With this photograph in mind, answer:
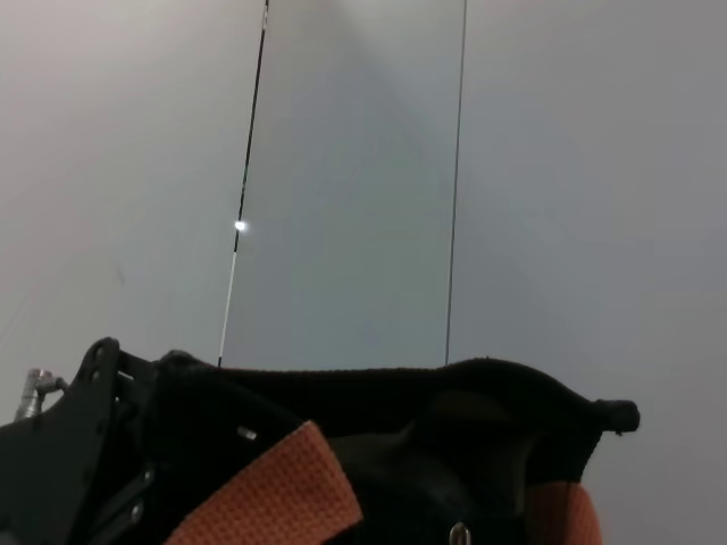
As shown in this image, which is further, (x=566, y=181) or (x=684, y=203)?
(x=566, y=181)

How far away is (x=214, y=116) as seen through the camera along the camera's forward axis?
1003mm

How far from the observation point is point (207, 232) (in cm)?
96.7

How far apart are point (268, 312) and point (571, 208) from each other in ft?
1.408

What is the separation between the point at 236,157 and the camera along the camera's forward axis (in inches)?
40.32

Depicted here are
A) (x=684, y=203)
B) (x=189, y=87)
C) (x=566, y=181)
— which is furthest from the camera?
(x=189, y=87)

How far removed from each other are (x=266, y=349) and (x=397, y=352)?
0.714 ft

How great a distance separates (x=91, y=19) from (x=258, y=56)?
27.2 cm

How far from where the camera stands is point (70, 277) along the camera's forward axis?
0.818m

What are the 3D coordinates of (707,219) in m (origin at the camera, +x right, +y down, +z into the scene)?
(0.274, -0.045, 0.566)

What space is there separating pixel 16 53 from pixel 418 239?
0.512 meters

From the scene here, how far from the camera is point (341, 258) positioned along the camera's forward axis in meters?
0.841

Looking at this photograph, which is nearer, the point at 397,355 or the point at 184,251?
the point at 397,355

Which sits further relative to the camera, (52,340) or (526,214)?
(52,340)

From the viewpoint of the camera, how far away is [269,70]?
41.50 inches

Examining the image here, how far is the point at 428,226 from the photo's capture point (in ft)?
2.499

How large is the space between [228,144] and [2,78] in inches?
12.23

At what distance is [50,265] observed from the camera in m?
0.803

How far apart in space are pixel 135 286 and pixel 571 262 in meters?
0.540

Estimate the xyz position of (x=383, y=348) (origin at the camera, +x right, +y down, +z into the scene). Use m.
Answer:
(0.014, 0.082, 0.761)

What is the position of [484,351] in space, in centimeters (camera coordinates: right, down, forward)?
(11.1, 7.6, 67.5)

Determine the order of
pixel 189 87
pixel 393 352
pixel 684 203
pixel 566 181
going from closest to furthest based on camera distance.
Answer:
pixel 684 203 → pixel 566 181 → pixel 393 352 → pixel 189 87

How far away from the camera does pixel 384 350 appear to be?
75.9cm
